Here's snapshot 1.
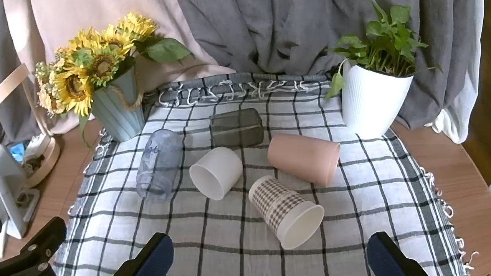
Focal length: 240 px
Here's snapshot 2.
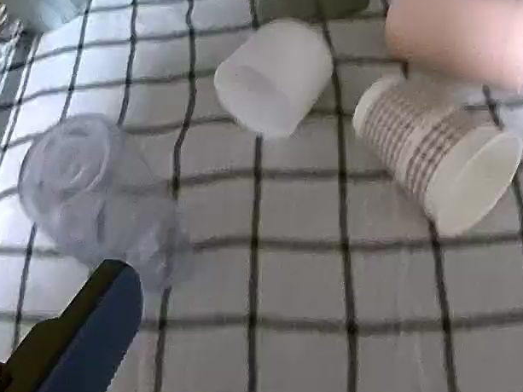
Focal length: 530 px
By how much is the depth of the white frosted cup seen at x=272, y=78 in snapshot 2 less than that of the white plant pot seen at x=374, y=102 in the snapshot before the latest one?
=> 0.06 meters
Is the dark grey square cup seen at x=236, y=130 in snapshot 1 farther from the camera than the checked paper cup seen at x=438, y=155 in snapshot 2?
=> yep
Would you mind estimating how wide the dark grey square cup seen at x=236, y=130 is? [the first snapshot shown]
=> ~0.09 meters
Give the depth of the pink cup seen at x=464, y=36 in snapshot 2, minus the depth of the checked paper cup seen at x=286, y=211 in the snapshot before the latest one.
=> 0.07 meters
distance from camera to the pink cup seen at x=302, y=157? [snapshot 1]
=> ~0.35 meters
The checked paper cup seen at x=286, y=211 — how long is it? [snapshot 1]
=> ~0.11 meters
